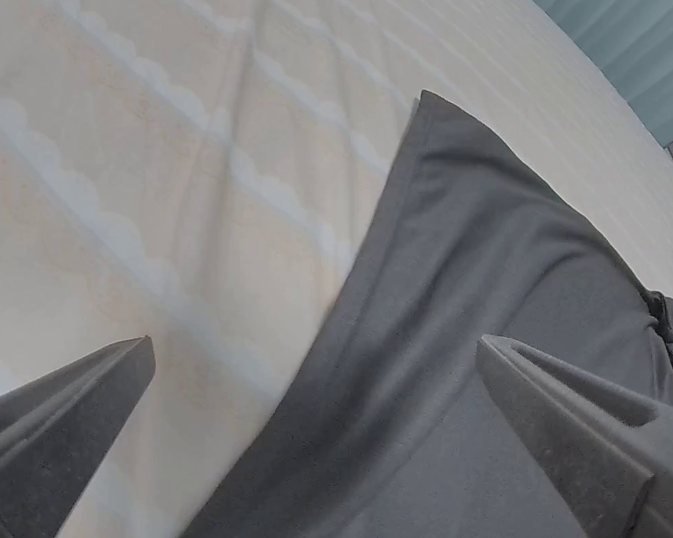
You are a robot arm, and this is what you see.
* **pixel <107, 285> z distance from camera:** 128 millimetres
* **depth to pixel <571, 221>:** 316 millimetres
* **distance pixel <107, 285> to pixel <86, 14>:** 167 millimetres
